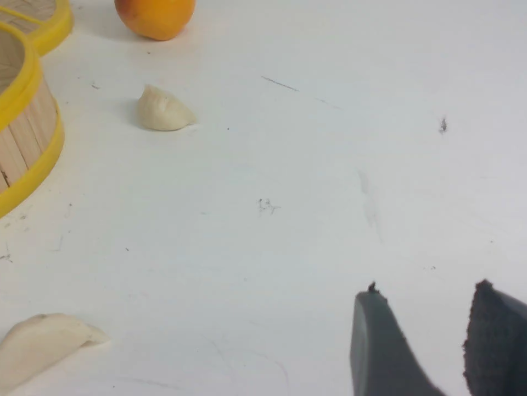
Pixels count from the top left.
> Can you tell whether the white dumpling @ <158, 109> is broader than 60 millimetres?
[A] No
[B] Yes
A
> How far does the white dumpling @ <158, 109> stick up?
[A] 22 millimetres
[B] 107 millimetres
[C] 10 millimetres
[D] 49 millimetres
A
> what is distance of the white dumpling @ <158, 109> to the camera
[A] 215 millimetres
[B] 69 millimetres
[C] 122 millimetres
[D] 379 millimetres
D
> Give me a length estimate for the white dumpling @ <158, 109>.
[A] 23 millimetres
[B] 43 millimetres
B
